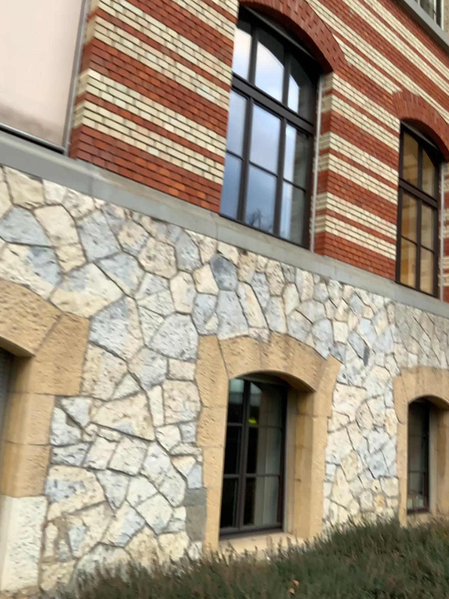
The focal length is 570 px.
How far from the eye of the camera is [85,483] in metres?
4.30

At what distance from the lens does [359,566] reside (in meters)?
3.87

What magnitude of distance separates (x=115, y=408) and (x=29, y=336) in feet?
3.01

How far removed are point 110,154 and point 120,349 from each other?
5.38 ft

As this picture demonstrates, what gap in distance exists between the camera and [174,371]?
16.1ft

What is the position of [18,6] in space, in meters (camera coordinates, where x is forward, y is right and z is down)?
(4.50, -1.62, -2.31)

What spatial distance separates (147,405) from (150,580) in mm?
1655

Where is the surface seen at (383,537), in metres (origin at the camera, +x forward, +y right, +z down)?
(4.55, 1.26, 1.88)

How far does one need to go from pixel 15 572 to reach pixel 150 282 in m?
2.33

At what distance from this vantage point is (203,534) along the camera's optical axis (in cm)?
491

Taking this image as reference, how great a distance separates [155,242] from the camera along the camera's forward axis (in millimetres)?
4913

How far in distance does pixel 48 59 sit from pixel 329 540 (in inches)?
173

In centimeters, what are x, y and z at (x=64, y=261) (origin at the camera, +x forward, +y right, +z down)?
(432, -121, -29)

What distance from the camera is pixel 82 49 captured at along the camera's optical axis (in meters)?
4.78

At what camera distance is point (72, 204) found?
4376 millimetres

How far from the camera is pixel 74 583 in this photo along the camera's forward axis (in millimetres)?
3188

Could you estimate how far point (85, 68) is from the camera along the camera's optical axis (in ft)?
15.6

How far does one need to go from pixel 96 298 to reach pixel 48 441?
112 centimetres
